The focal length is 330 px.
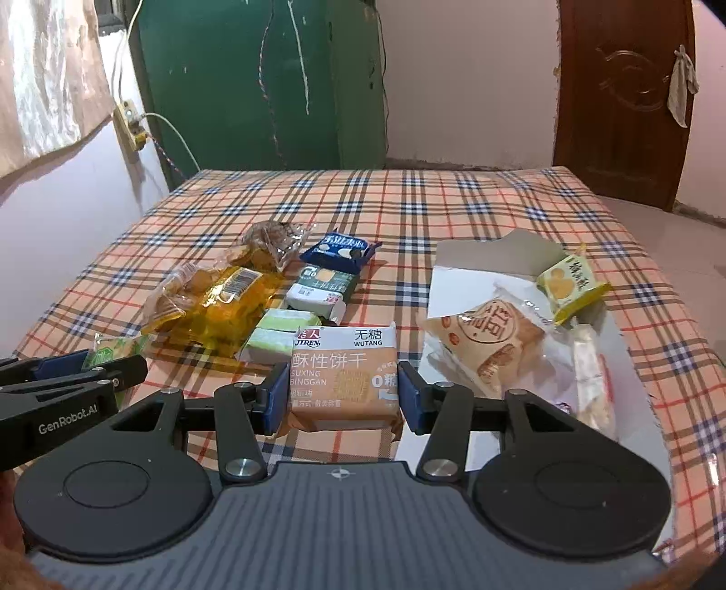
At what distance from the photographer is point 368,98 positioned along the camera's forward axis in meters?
1.029

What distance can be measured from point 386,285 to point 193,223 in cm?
35.2

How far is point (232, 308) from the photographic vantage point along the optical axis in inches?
11.39

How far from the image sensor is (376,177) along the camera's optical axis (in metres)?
0.592

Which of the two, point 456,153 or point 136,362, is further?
point 456,153

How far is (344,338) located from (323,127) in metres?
0.747

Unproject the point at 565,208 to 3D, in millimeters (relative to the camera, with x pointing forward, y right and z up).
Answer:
(461, 369, 130)

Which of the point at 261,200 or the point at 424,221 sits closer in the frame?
the point at 424,221

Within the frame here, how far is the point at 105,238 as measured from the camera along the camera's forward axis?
0.769 metres

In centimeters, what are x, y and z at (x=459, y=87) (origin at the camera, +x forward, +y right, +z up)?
(127.0, 52.9, 90.0)

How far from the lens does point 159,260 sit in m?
0.432

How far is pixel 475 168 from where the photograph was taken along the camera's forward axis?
1506 mm

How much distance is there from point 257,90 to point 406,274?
26.05 inches

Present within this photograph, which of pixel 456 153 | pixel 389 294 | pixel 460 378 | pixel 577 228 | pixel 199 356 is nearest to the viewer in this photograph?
pixel 460 378

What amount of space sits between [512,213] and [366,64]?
82.3cm

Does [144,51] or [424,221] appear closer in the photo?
[424,221]

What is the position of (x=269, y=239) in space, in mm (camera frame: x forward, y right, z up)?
(368, -82, 53)

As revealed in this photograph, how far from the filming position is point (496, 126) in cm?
134.5

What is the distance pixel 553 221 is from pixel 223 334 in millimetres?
473

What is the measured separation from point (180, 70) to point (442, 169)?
4.067ft

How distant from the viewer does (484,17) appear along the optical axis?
1013 millimetres

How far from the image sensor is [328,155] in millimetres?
808

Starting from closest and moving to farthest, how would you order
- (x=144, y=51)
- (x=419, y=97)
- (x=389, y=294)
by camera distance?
(x=389, y=294) → (x=144, y=51) → (x=419, y=97)
